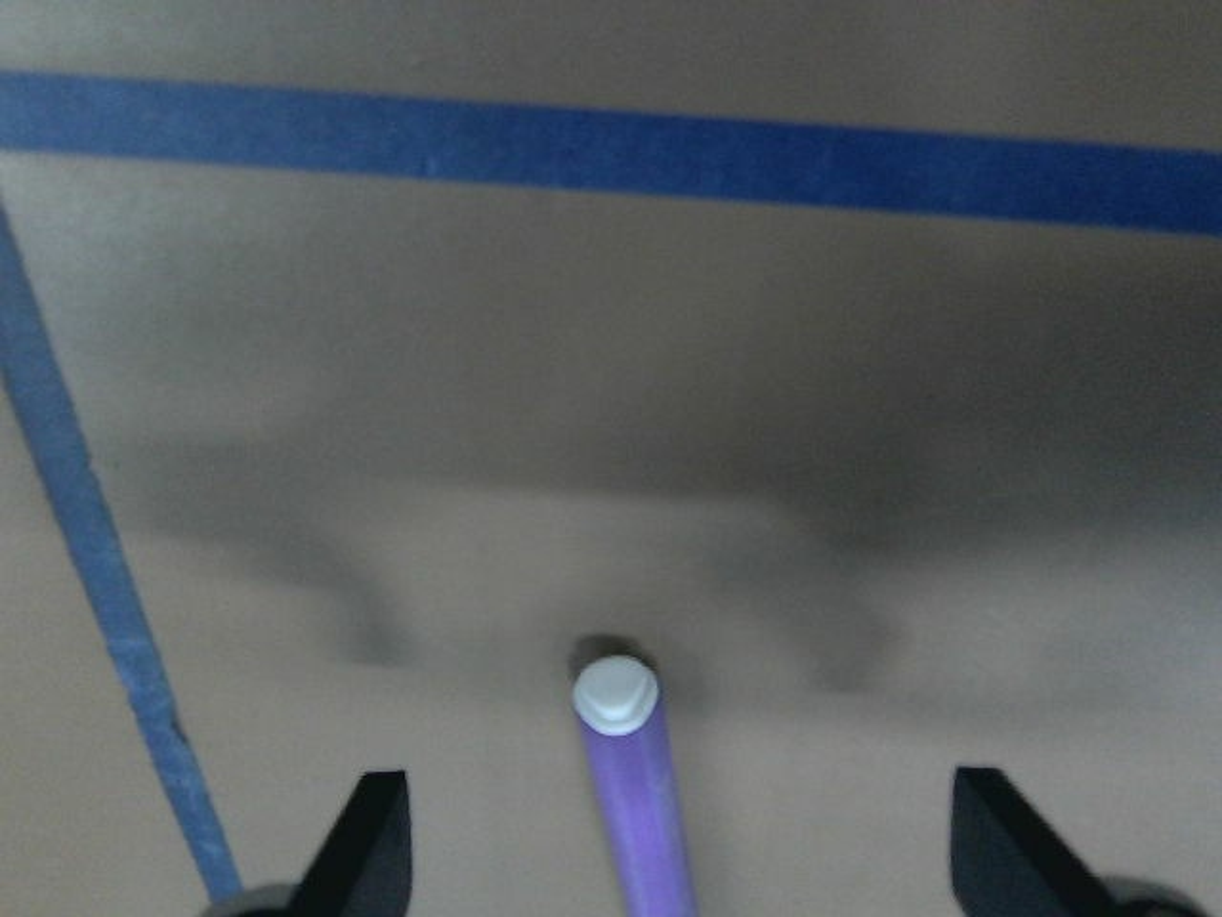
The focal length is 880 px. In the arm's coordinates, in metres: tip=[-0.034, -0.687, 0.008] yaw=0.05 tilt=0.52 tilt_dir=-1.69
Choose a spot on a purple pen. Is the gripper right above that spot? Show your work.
Purple pen: at (632, 795)
Going straight down, the gripper lands at: (685, 721)
Error right in the image ≈ -0.010 m
Error up in the image ≈ -0.011 m
Image right, in the arm's axes = (cos(yaw), sin(yaw)) = (cos(0.05), sin(0.05)) = (0.999, 0.050)
Image up, in the arm's axes = (-sin(yaw), cos(yaw)) = (-0.050, 0.999)
Move = error right · image right + error up · image up = -0.010 · (0.999, 0.050) + (-0.011) · (-0.050, 0.999) = (-0.009, -0.011) m
Target = tip + move = (-0.034, -0.687) + (-0.009, -0.011) = (-0.043, -0.698) m
Distance to move = √((-0.009)² + (-0.011)²) = 0.014 m
Lined up (within 0.02 m)? 0.014 < 0.02, so yes
